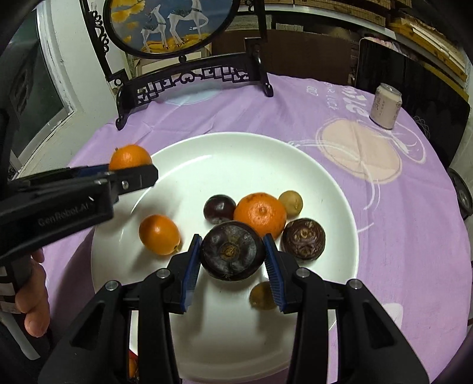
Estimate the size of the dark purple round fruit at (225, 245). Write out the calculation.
Real span ≈ 3.8 cm
Edge pixels: (210, 230), (253, 273)
Apparent span = √((253 − 210)² + (273 − 230)²) = 61 px
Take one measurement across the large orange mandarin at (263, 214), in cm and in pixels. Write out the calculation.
Real span ≈ 4.3 cm
Edge pixels: (241, 200), (284, 227)
Apparent span = √((284 − 241)² + (227 − 200)²) = 51 px
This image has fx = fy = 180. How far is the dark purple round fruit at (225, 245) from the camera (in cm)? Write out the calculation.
Depth = focal length × real span / apparent span = 180 × 3.8 / 61 = 11.2 cm
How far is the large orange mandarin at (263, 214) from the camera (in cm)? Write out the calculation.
Depth = focal length × real span / apparent span = 180 × 4.3 / 51 = 15.2 cm
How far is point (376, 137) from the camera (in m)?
0.25
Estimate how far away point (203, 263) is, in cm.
10.8
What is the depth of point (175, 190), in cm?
20.8
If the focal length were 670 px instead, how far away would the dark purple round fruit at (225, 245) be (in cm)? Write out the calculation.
Depth = focal length × real span / apparent span = 670 × 3.8 / 61 = 41.7 cm
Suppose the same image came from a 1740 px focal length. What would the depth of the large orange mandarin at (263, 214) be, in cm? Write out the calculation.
Depth = focal length × real span / apparent span = 1740 × 4.3 / 51 = 146.7 cm
